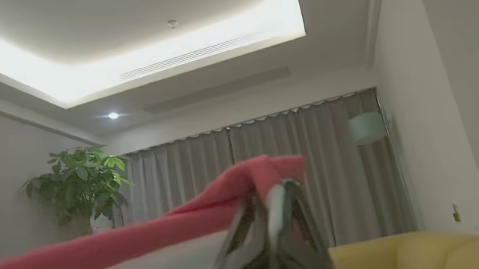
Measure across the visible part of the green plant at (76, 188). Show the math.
Actual size ~ 57.7 cm
Endpoints: (74, 149), (79, 216)
Size in the image = sqrt((79 - 74)**2 + (216 - 149)**2) = 67 px
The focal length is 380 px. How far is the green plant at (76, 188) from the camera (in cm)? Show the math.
Distance from the camera = focal length * actual size / size in the image = 380 * 57.7 / 67 = 327.3 cm
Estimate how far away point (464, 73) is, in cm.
166.5
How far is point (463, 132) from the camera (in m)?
1.659
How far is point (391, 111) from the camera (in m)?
3.233
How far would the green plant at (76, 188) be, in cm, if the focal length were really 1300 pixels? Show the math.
Distance from the camera = focal length * actual size / size in the image = 1300 * 57.7 / 67 = 1119.6 cm
